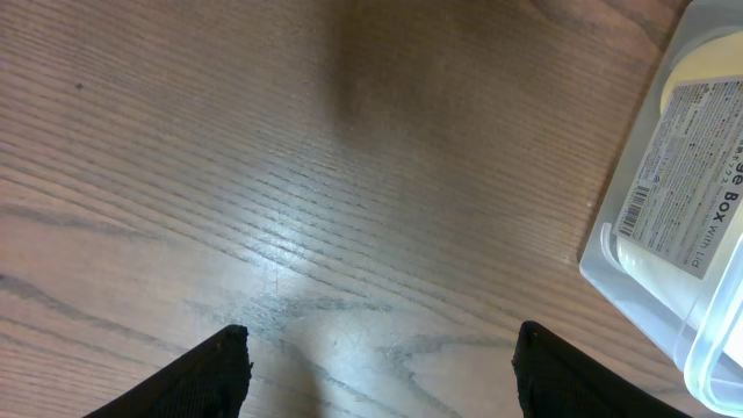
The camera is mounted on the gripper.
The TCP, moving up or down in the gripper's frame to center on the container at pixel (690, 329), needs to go 1.3 inches down.
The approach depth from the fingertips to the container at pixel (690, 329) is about 1.7 inches.
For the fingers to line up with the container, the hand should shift 4.9 inches right.
